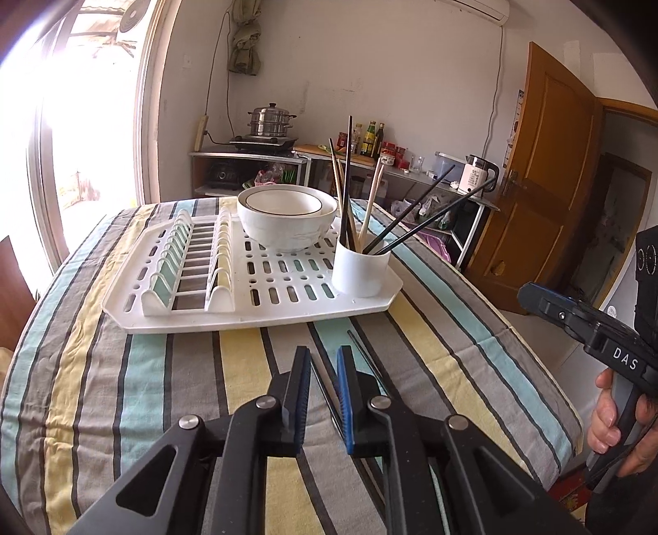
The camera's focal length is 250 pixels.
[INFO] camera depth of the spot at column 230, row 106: 139 centimeters.
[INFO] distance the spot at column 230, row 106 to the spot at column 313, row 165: 89 centimeters.
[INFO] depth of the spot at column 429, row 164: 146 centimeters.
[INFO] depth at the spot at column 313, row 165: 132 centimeters.
